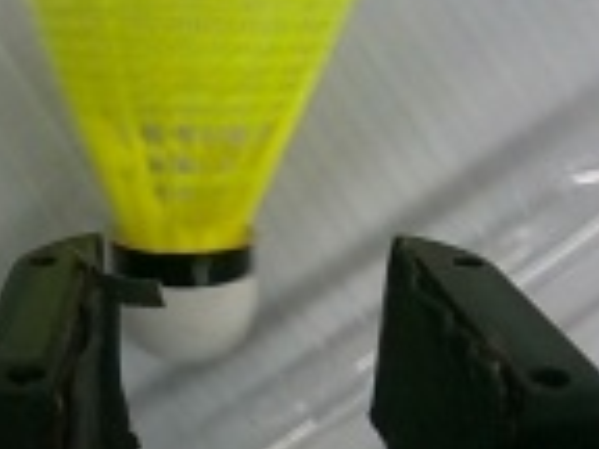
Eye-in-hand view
Which sits in front relative to the camera, pixel [522, 280] or pixel [509, 380]? -> Pixel [509, 380].
I need to know which of pixel [409, 209] and pixel [443, 272] is farther from the camera. -> Pixel [409, 209].
Tell me the distance from the viewpoint to pixel [180, 380]. -> 18.2 cm.
What distance is pixel [14, 247] from the camera at? -> 17.6 cm.
Give me the depth of pixel [522, 430]. -> 7.7 cm.
what's the real distance pixel [509, 380] to pixel [180, 380] -> 11.2 cm.
how far is pixel [522, 280] from pixel [443, 272] in real life -> 10.5 cm.
